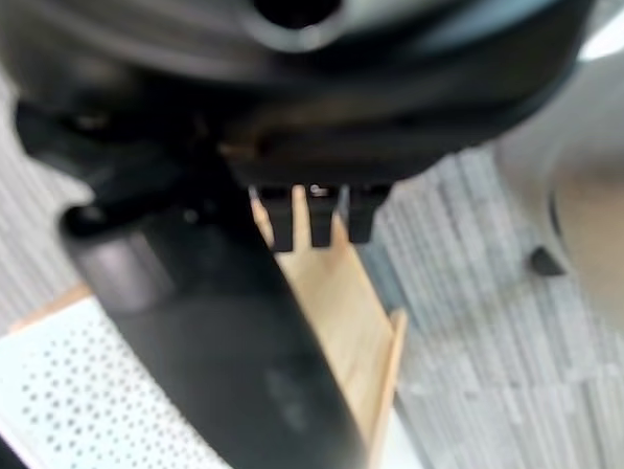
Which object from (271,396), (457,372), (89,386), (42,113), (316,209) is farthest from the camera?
(457,372)

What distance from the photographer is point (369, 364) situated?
1.651ft

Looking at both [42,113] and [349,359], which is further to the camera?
[349,359]

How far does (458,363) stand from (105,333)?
671 mm

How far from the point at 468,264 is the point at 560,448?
1.578 ft

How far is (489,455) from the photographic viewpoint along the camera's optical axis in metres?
0.72

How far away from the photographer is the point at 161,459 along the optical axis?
0.32 m

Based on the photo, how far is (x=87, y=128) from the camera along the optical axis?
0.195 feet

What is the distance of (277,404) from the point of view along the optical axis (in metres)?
0.09

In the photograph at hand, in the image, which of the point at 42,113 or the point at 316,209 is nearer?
the point at 42,113

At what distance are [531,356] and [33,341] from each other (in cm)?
77.8

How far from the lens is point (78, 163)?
0.07m

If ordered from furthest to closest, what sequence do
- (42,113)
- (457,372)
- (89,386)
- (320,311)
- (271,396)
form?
(457,372)
(320,311)
(89,386)
(271,396)
(42,113)

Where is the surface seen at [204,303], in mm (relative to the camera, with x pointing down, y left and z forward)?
(16, 25, 74)

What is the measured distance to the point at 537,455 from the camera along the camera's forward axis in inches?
26.59

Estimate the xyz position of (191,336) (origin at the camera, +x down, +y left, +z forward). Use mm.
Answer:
(24, 29, 75)

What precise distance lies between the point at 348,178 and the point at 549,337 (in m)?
0.71

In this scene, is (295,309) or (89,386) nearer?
(295,309)

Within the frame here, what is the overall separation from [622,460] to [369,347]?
630 millimetres

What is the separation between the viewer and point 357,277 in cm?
56.9

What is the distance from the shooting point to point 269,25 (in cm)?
4.5

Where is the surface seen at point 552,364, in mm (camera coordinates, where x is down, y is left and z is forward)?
(259, -478, 601)

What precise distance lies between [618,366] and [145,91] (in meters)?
0.83
